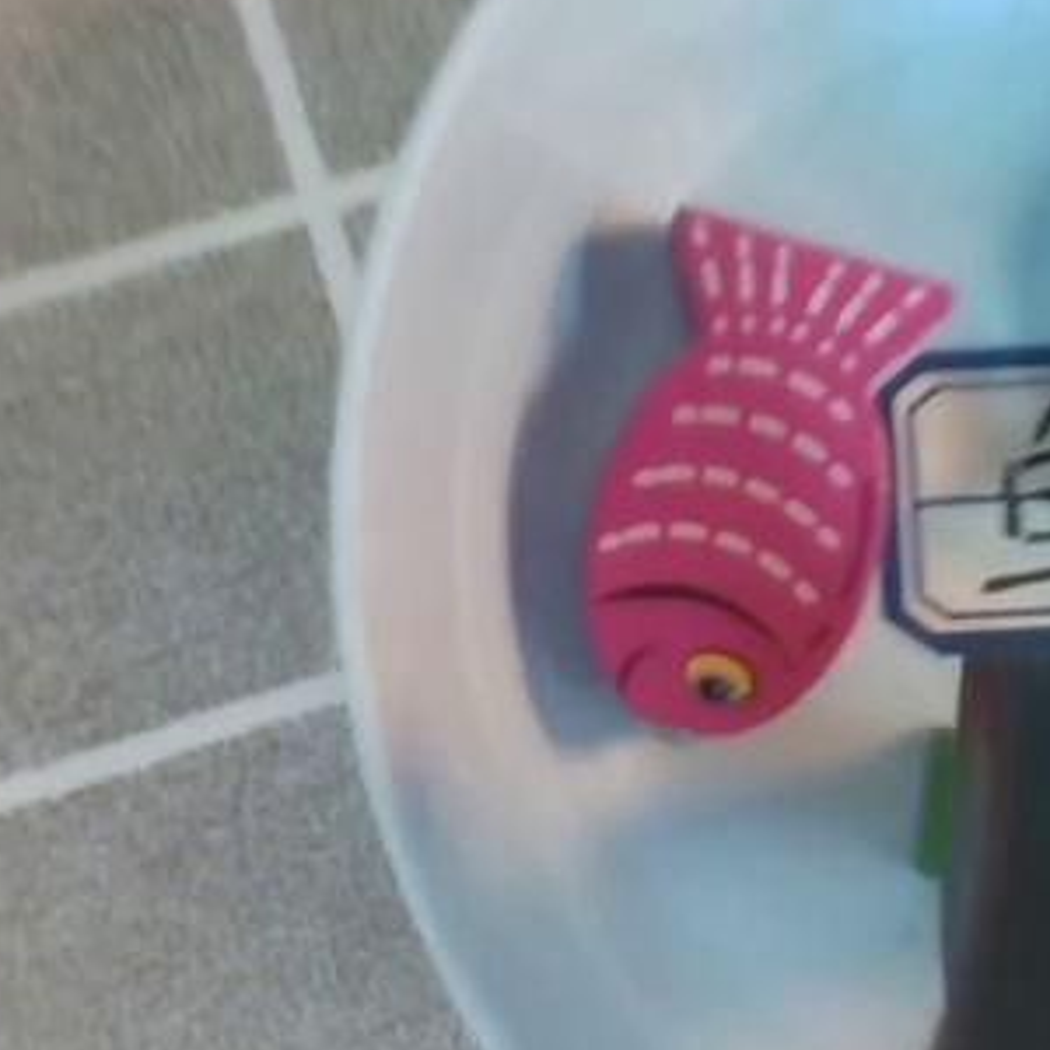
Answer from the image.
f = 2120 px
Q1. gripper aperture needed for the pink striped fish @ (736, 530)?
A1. About 21 mm

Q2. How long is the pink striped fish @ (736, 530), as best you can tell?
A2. About 38 mm

